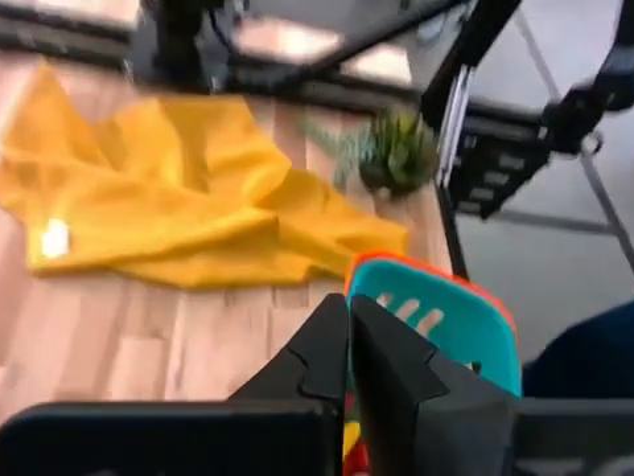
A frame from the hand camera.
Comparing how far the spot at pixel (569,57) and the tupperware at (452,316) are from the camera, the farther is the spot at pixel (569,57).
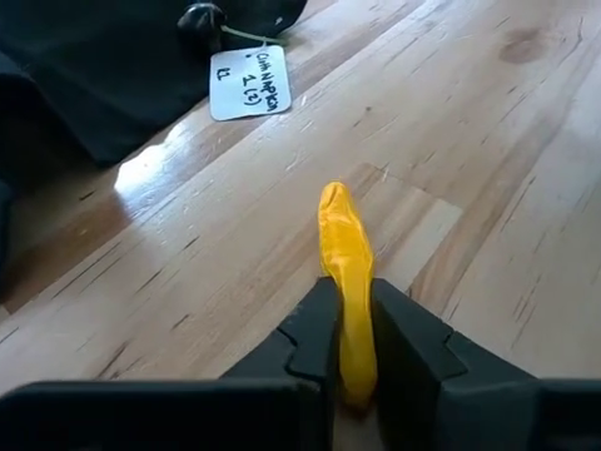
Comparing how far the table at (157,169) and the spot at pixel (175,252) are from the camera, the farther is the table at (157,169).
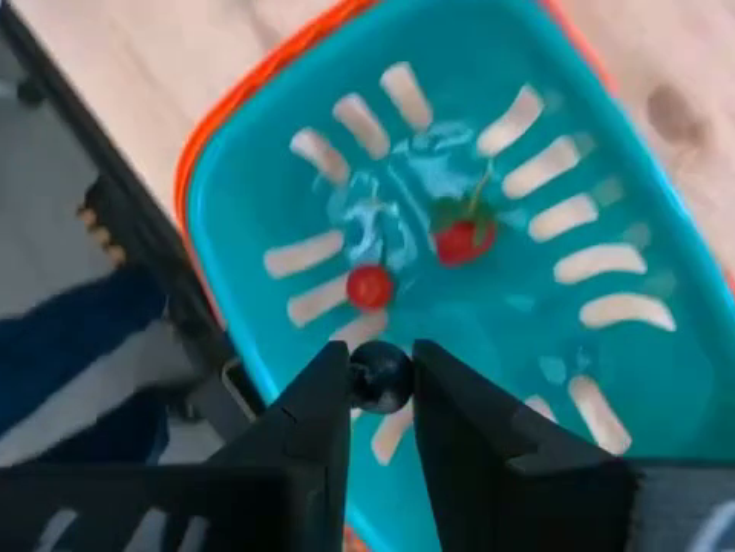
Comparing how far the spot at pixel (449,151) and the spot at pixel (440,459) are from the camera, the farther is the spot at pixel (449,151).
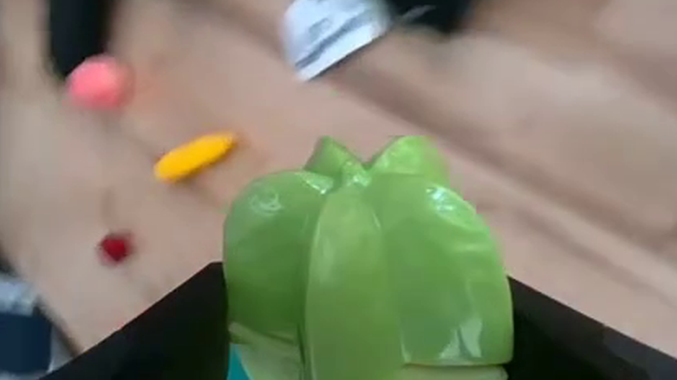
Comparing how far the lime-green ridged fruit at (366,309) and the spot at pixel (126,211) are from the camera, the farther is the spot at pixel (126,211).
